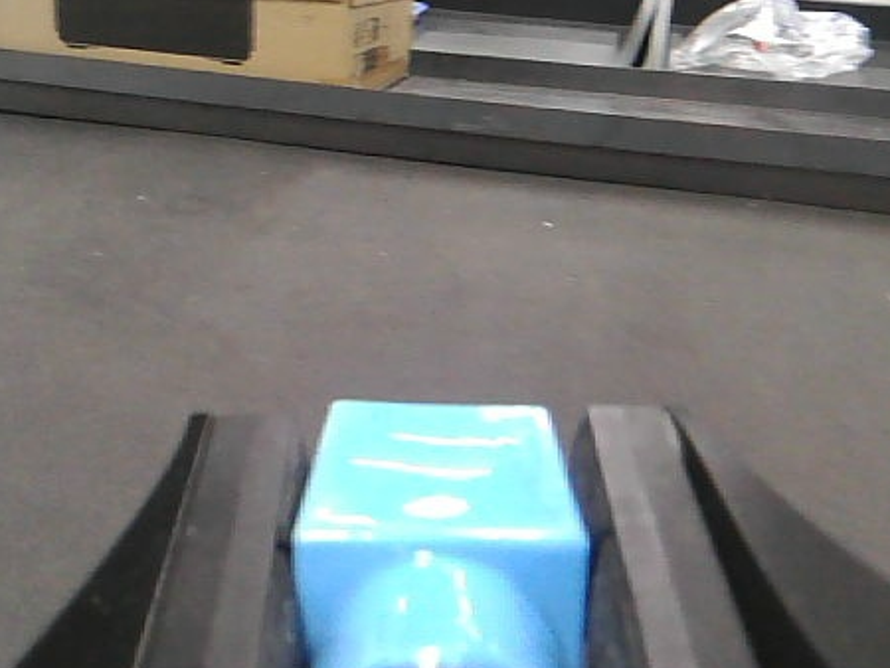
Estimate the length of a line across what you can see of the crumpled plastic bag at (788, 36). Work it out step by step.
Real size ≈ 28.9 cm
Endpoints: (695, 28), (870, 43)
Apparent size = √((870 − 695)² + (43 − 28)²) = 176 px
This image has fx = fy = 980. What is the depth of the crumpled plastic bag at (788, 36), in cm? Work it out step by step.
Depth = focal length × real size ÷ apparent size = 980 × 28.9 ÷ 176 = 160.9 cm
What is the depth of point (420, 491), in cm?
10.1
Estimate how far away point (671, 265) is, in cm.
86.6
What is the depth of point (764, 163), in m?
0.974
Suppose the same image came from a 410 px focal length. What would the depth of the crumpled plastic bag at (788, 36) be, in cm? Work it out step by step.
Depth = focal length × real size ÷ apparent size = 410 × 28.9 ÷ 176 = 67.3 cm
